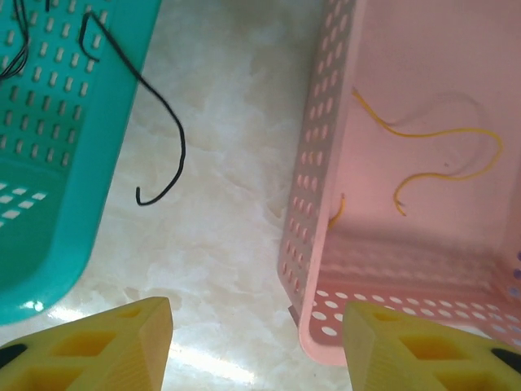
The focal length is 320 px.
To set a cup down right next to the pink basket at pixel (438, 61), which side of the image should it go on, right or left?
Right
If you stood opposite the camera facing the lens, which side is the pink basket at pixel (438, 61) on, left or right?
Left
